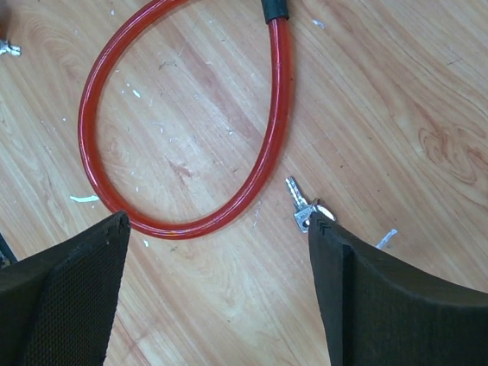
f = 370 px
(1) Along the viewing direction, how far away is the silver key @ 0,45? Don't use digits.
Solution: Thirty-five centimetres.
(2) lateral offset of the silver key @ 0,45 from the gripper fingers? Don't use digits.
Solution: Twenty-two centimetres left.
